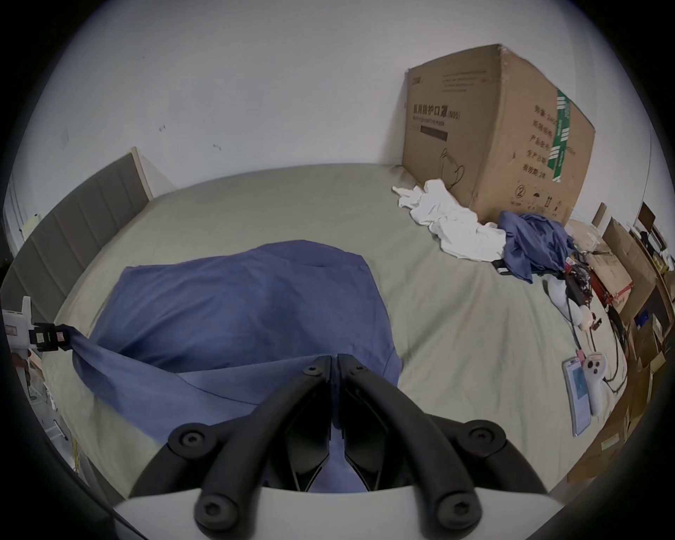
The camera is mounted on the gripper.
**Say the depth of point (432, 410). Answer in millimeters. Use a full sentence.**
Point (432, 410) appears at a camera distance of 174 mm.

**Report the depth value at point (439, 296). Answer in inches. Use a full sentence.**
The distance from the camera to point (439, 296) is 11.5 in.

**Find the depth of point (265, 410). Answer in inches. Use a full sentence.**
From the viewpoint of this photo, point (265, 410) is 2.2 in away.

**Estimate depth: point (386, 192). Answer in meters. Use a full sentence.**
Seen from the camera, point (386, 192) lies at a depth of 0.585 m.

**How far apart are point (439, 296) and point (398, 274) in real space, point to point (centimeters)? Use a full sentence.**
The segment joining point (439, 296) and point (398, 274) has a length of 7.9 cm.

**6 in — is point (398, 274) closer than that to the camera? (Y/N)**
N

